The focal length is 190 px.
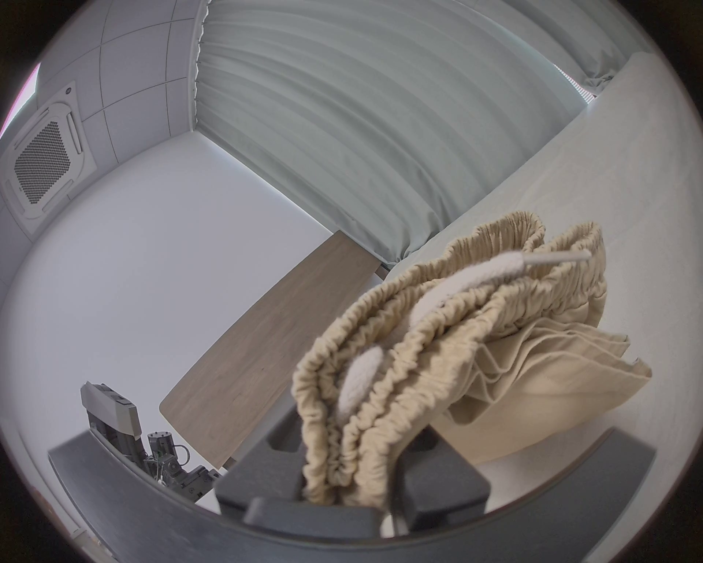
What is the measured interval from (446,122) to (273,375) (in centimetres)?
137.1

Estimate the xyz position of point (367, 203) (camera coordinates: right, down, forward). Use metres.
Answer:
(0.103, -0.481, 1.120)

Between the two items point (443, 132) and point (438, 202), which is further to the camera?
point (438, 202)

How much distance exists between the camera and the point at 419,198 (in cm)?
90.8

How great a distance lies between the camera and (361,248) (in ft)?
4.410

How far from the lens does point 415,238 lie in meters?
1.086

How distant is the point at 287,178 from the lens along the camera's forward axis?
1240 millimetres

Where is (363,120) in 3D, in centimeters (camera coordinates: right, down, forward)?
(6.7, -83.1, 79.4)

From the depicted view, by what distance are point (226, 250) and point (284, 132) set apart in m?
0.851

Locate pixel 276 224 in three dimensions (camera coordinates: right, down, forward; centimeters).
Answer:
(-51.9, -40.5, 124.9)

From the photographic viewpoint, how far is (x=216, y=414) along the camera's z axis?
0.615 metres

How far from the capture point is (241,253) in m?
1.061

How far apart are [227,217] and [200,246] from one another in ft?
0.936

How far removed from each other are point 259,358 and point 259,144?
4.760 ft

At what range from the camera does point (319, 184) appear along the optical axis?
1168 mm

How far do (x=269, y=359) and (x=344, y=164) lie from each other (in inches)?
44.22

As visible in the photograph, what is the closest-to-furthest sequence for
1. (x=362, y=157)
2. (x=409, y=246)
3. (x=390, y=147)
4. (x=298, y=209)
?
(x=390, y=147), (x=362, y=157), (x=409, y=246), (x=298, y=209)

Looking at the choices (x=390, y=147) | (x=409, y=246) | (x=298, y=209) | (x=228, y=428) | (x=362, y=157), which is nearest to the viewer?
(x=228, y=428)

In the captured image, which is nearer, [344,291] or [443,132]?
[443,132]

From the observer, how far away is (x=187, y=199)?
103.9 cm

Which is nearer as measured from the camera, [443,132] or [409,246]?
[443,132]

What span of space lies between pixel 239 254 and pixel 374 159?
945 mm

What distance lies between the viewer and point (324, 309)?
1.043m
